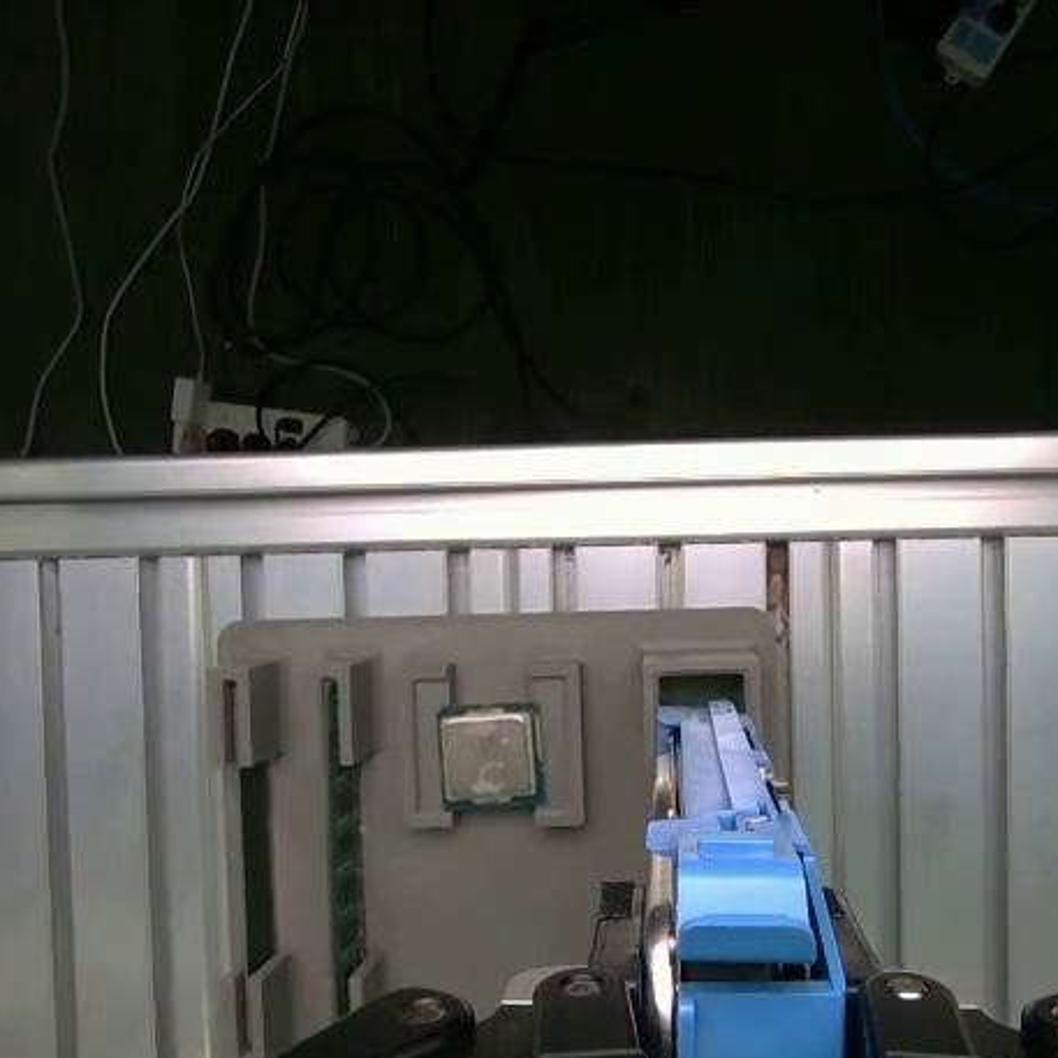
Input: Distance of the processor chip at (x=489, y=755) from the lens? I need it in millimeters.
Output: 325 mm
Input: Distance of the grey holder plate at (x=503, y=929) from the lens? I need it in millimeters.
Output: 336 mm
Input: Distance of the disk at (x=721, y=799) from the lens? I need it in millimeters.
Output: 169 mm
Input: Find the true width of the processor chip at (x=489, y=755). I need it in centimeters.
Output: 3.6 cm
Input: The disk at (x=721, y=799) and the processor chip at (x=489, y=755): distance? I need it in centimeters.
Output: 17.4 cm
